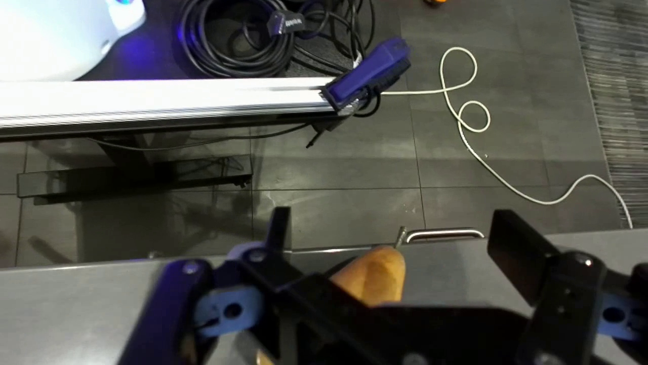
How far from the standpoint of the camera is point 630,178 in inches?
66.70

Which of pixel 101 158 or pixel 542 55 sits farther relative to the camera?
pixel 542 55

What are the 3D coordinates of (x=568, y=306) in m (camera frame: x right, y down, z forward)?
(0.057, 0.029, 0.087)

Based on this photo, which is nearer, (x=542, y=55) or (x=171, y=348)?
(x=171, y=348)

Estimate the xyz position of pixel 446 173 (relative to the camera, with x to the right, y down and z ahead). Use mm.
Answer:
(466, -36, 1423)

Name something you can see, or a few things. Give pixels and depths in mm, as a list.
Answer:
- floor [344,207]: 1290 mm

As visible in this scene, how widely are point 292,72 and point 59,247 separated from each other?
101.9 cm

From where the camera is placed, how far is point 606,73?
1804mm

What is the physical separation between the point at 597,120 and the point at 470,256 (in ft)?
6.12

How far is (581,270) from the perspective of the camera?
109mm

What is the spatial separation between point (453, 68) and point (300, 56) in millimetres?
1340

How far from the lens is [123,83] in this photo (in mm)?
287

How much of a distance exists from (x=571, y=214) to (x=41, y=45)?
1.79 m

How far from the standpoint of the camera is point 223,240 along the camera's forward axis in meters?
1.16

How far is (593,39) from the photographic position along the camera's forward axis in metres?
1.83

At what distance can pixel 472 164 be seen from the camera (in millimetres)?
1462

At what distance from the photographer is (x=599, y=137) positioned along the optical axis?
1.69 m

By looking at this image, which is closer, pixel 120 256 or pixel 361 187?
pixel 120 256
